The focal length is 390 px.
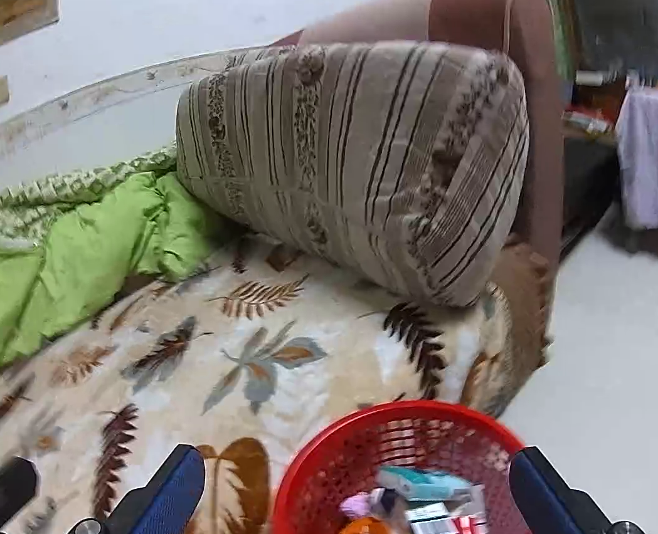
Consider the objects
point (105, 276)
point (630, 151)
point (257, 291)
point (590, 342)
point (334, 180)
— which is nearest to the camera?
point (334, 180)

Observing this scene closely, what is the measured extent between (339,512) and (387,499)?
0.055 m

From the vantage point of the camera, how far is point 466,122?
14.41 inches

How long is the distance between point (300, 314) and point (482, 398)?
293 mm

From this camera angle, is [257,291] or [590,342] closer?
[257,291]

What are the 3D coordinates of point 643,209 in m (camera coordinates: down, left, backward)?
(-0.327, -1.344, -1.261)

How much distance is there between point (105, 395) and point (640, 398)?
1.170 meters

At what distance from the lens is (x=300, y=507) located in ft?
0.911

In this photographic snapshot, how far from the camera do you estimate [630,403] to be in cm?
71.5

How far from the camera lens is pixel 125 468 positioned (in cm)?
32.2

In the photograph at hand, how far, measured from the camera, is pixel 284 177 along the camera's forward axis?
2.099 ft

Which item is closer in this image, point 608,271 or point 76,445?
point 76,445

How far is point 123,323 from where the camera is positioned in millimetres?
670

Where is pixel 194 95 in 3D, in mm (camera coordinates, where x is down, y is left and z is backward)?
(-381, 292, -744)

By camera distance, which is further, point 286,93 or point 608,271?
point 608,271

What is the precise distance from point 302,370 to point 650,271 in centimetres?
162.2

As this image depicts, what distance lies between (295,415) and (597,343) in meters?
1.025

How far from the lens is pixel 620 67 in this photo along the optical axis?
6.631 feet

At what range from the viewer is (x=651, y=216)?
1254 mm

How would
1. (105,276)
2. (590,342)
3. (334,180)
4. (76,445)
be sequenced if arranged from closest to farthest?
(76,445) → (334,180) → (105,276) → (590,342)

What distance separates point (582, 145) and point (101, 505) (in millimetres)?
2420

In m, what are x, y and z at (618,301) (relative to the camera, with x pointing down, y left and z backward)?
(0.076, -1.039, -1.106)

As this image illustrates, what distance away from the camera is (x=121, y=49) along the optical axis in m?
0.982
